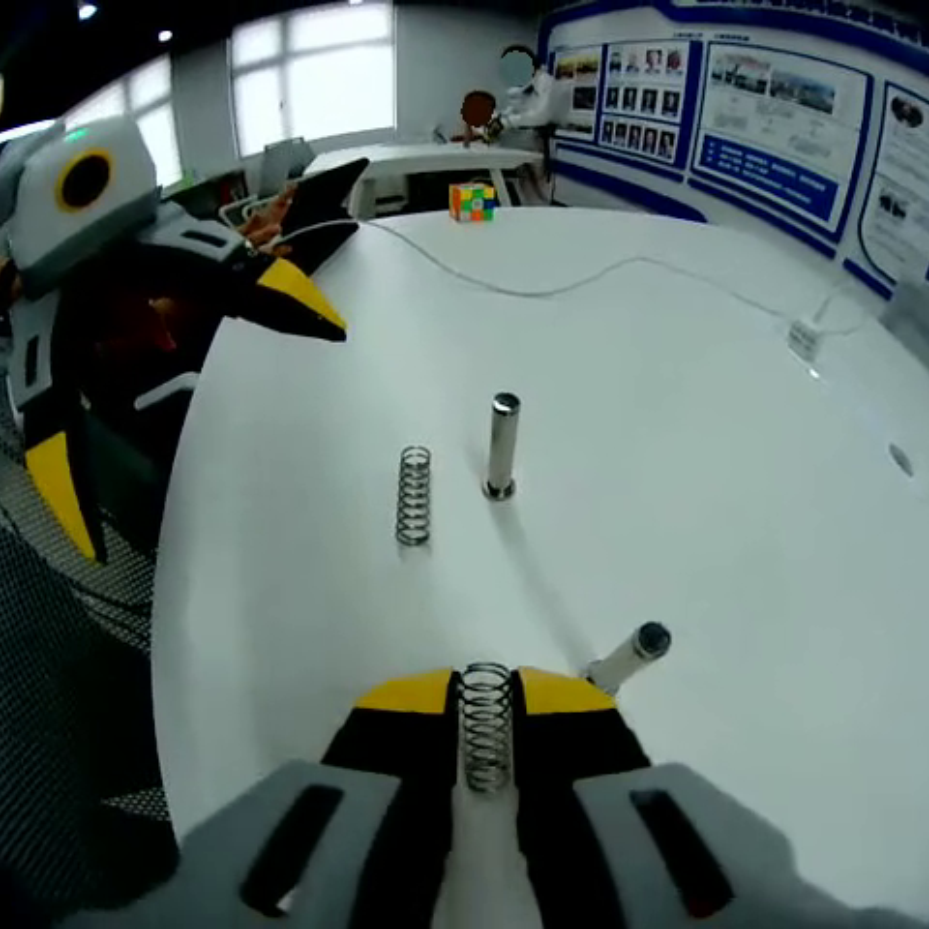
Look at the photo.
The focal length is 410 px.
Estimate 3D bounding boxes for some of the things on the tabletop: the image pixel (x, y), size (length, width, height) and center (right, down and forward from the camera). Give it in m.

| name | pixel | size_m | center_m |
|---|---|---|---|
| silver metal cylinder | [498, 484] | [0.011, 0.011, 0.058] | [0.016, -0.004, 0.184] |

